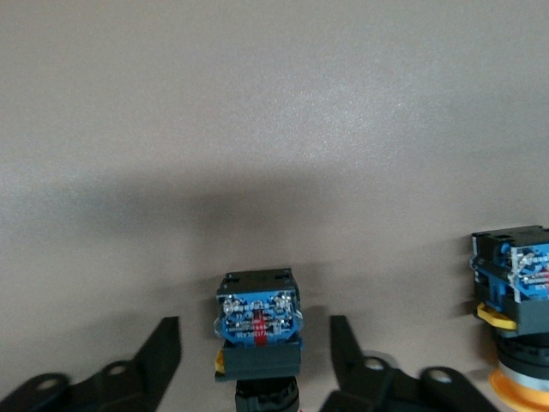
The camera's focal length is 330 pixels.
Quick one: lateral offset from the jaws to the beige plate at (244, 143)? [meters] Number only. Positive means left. no beige plate in view
What's the lateral misalignment of the yellow-orange-capped button at (515, 301) relative to the jaws? [meters] Number only. Positive means left. -0.110
